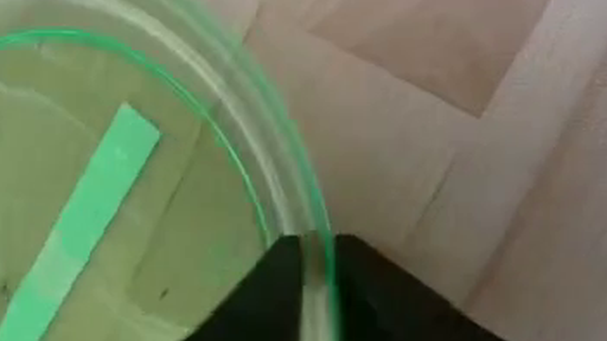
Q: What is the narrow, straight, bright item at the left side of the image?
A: A flat green strip.
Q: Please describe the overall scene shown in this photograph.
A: A translucent green, round, rimmed object lies on a pale wooden surface, with a flat green strip visible within its outline. Dark, blurred shapes, probably the gripper, appear at the bottom edge of the image.
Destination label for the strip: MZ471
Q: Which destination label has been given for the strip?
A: MZ471
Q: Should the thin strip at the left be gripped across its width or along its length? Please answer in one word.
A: Width
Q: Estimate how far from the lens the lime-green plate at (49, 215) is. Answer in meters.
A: 0.134
